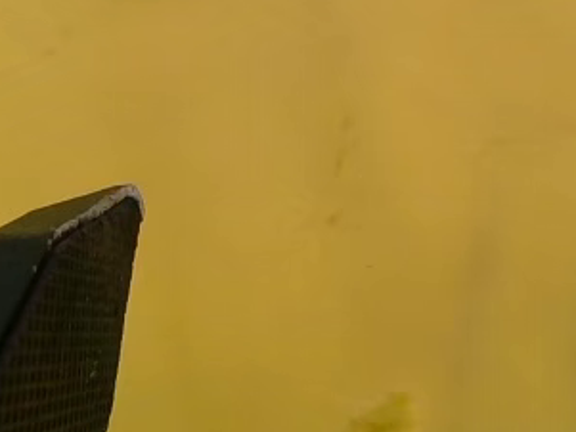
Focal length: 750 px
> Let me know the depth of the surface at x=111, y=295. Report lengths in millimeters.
About 95 mm from the camera.
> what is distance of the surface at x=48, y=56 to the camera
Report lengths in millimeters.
Depth: 200 mm.
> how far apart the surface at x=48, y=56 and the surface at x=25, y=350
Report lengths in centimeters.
roughly 14.8 cm
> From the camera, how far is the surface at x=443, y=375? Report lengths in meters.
It's about 0.167 m away.
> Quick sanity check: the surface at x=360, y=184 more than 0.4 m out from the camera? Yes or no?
No
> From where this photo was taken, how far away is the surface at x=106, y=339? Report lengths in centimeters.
Roughly 9.2 cm.
